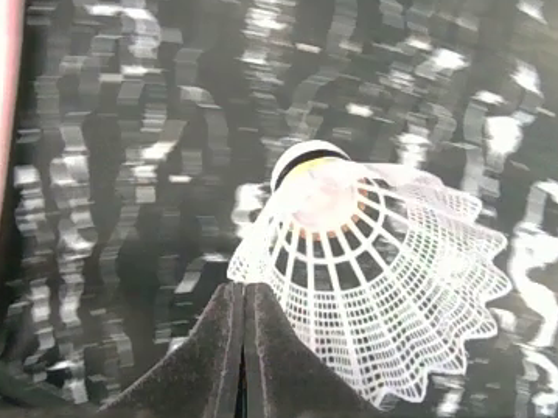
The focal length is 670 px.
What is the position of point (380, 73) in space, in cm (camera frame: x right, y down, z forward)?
(5.6, -7.6, 37.8)

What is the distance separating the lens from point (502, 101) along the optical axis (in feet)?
1.143

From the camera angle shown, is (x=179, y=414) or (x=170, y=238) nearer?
(x=179, y=414)

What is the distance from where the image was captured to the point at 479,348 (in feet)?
1.217

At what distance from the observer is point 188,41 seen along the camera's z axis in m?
0.437

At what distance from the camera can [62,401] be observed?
544mm

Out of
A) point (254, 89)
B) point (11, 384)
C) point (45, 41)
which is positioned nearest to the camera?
point (254, 89)

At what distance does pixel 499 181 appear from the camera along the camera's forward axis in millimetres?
355

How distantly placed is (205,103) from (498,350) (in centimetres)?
23.2

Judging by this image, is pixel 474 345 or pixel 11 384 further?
pixel 11 384

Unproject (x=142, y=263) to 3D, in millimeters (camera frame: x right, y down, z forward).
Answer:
(-99, 39, 482)

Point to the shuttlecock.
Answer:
(378, 278)

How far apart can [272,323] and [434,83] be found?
278mm

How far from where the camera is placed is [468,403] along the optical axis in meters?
0.378

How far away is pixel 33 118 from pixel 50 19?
78mm

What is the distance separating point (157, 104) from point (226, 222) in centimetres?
9.5

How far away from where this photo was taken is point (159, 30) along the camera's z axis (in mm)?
448

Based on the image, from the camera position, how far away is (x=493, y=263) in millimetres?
361
